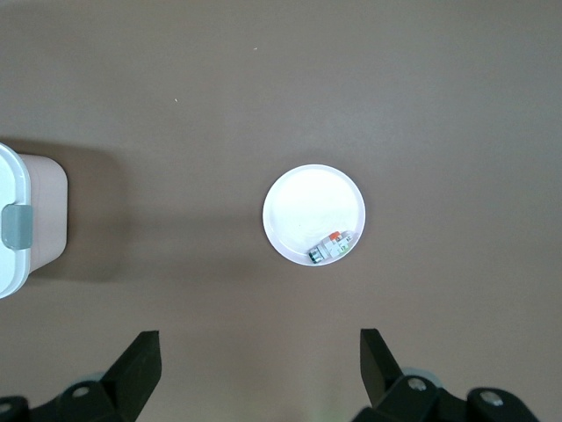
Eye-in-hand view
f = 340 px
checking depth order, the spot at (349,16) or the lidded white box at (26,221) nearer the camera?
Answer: The lidded white box at (26,221).
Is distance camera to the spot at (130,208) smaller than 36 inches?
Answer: Yes.
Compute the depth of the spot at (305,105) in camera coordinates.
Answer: 604 millimeters.
